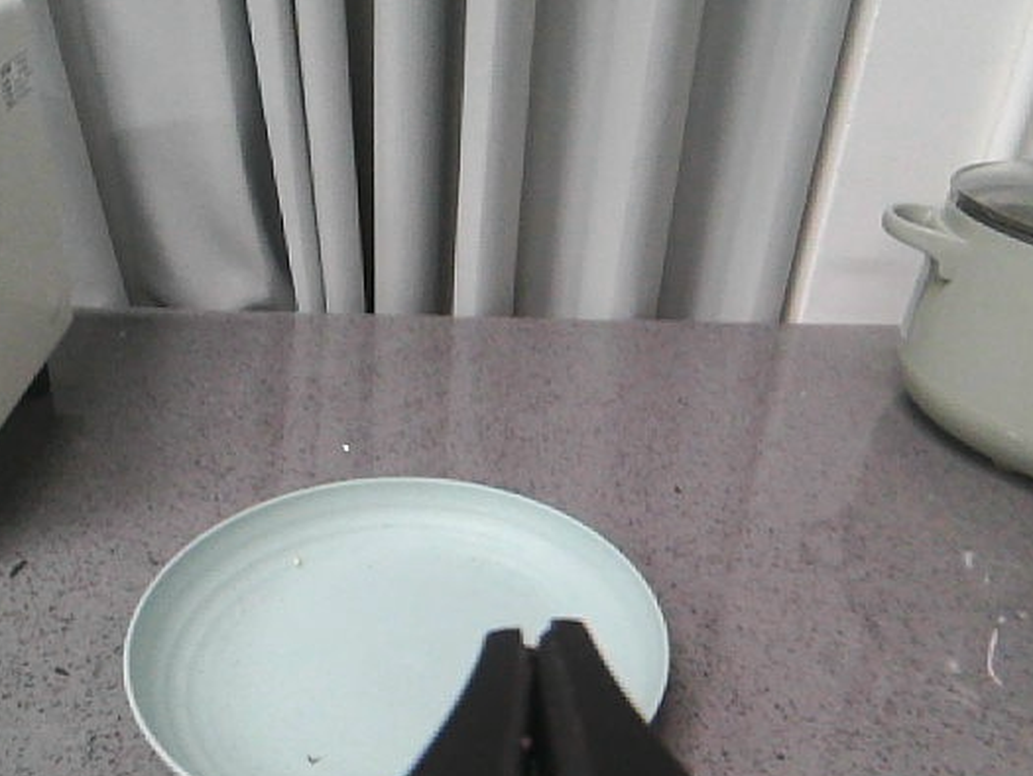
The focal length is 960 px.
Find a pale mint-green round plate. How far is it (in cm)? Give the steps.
Location: (302, 646)
Edges: (148, 738), (611, 545)
Size in the image = sqrt((611 - 148)**2 + (738 - 545)**2) = 502 px
Physical size ~ 19.7 cm
Distance from the camera = focal length * physical size / size in the image = 960 * 19.7 / 502 = 37.7 cm
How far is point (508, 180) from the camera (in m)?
0.694
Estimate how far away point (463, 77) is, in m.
0.672
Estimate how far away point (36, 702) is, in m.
0.354
